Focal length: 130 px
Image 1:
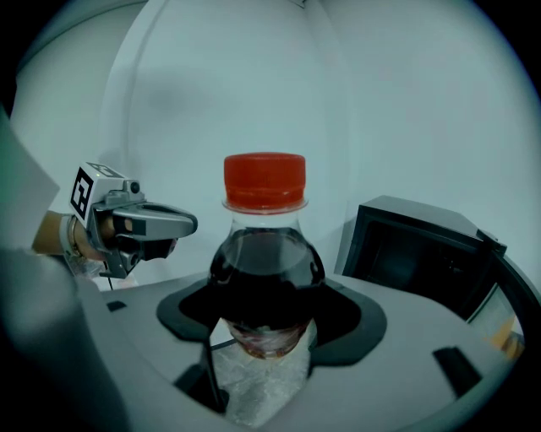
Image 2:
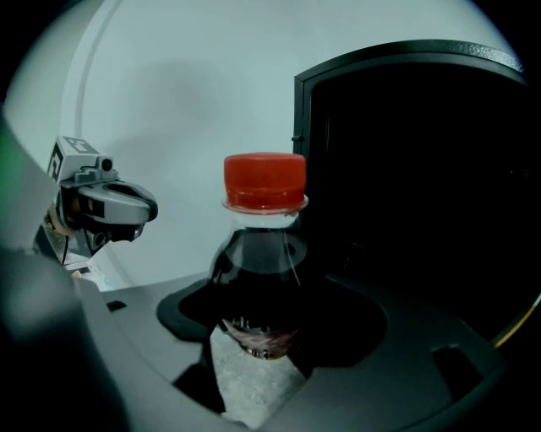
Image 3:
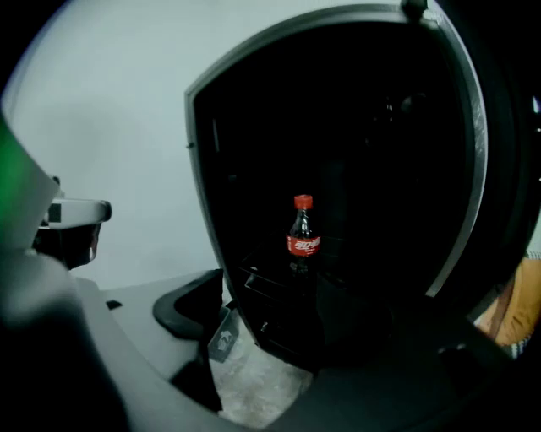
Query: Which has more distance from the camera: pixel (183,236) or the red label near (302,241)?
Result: Pixel (183,236)
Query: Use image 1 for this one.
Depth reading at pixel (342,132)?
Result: About 553mm
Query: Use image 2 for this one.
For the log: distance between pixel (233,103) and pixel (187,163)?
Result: About 285mm
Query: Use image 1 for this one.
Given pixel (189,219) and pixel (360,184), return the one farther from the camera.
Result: Pixel (360,184)
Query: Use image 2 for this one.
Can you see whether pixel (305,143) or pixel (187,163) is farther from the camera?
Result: Pixel (187,163)
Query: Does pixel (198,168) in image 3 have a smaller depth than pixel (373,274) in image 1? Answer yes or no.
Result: Yes
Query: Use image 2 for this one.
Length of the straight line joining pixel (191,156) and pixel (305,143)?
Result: About 406mm
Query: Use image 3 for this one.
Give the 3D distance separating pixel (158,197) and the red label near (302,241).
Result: About 532mm
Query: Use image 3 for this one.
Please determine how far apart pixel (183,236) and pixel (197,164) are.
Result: About 437mm
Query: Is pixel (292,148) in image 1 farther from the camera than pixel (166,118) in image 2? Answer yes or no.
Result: Yes
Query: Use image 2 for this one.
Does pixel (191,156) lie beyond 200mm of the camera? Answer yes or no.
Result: Yes
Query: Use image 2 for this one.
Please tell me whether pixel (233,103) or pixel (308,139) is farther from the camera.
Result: Pixel (233,103)
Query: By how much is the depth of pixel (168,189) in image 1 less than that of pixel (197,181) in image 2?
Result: 66mm
